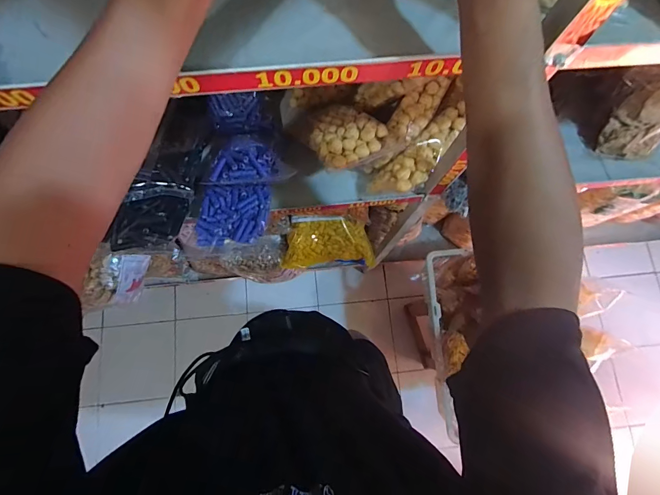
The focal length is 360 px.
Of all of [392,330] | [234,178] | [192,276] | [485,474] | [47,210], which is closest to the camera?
[47,210]

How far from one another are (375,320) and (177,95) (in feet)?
4.279

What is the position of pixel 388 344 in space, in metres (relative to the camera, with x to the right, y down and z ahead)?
(0.240, 0.402, 1.477)

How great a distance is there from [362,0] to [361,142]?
225 mm

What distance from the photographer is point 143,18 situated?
0.232 metres

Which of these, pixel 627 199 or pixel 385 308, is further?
pixel 385 308

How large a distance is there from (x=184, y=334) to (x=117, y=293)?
1.872 feet

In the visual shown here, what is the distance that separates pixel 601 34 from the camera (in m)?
0.333

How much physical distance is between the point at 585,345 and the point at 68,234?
937 mm

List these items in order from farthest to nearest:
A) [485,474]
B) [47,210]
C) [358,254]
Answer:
[358,254] → [485,474] → [47,210]

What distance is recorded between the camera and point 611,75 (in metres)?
0.666

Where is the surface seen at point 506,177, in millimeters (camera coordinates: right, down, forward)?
(132, -53, 267)

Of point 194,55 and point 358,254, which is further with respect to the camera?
point 358,254

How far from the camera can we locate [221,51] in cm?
32.3

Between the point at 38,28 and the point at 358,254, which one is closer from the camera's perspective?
the point at 38,28

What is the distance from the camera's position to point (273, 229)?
2.971 ft

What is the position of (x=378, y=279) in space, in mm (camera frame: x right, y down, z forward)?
(205, 132, 1494)

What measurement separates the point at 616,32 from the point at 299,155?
47.6 centimetres

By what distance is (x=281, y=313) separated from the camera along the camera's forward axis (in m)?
0.545

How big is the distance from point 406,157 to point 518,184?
1.095 ft

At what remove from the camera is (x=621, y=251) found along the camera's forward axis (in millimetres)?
1554

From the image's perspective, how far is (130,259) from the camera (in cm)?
94.0

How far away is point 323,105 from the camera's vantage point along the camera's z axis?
68.5 cm
